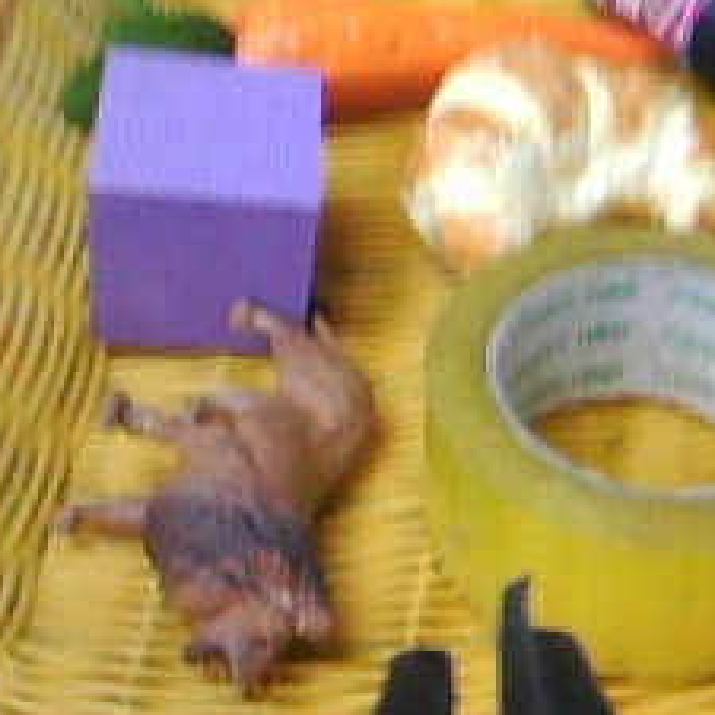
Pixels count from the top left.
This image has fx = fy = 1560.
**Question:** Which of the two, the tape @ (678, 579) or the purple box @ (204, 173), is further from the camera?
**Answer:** purple box

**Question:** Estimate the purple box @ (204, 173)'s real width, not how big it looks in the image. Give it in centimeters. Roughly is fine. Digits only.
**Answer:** 6

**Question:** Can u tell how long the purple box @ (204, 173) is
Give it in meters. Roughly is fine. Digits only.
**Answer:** 0.08

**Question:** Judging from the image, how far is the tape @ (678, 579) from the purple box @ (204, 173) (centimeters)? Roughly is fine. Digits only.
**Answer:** 16

